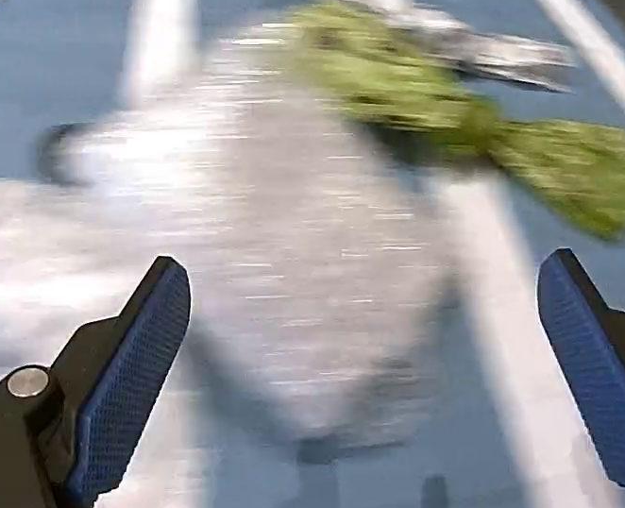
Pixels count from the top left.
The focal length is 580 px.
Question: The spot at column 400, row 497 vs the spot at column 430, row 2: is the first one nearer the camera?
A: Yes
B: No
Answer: A

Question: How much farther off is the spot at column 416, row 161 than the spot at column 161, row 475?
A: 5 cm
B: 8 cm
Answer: B

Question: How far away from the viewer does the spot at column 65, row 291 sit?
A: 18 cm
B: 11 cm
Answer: A

